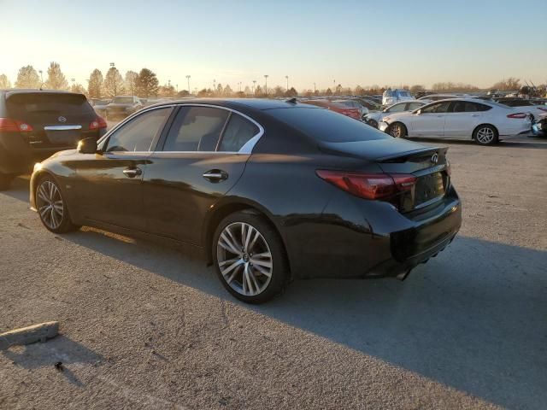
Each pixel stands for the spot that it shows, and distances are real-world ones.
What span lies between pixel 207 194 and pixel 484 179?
6915 mm

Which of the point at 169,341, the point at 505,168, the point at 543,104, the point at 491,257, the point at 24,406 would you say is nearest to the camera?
the point at 24,406

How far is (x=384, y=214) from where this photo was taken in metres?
3.05

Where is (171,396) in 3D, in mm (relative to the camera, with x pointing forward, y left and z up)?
(2496, 556, -1045)

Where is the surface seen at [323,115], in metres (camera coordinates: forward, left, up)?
(4.27, -0.47, 0.83)

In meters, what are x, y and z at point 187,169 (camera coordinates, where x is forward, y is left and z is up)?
(3.91, 0.73, 0.30)

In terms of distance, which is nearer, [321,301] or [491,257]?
[321,301]

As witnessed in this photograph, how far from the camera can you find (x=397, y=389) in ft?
8.44

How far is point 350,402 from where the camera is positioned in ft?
8.06

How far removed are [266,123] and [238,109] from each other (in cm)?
35

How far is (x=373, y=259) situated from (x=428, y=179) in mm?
866

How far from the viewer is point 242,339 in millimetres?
3105

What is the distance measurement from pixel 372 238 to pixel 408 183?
1.63 feet

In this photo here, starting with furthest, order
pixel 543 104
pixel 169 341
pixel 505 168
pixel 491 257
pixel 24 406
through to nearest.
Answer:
pixel 543 104, pixel 505 168, pixel 491 257, pixel 169 341, pixel 24 406

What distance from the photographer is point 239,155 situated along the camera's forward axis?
3.68m

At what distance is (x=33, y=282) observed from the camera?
4031 mm

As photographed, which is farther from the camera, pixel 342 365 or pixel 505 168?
pixel 505 168

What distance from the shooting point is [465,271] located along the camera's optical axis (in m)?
4.27

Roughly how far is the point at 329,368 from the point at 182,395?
88cm

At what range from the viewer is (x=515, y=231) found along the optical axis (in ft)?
17.9

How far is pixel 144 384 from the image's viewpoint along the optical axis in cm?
260

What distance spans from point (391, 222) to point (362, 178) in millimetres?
346

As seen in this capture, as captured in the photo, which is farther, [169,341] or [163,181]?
[163,181]
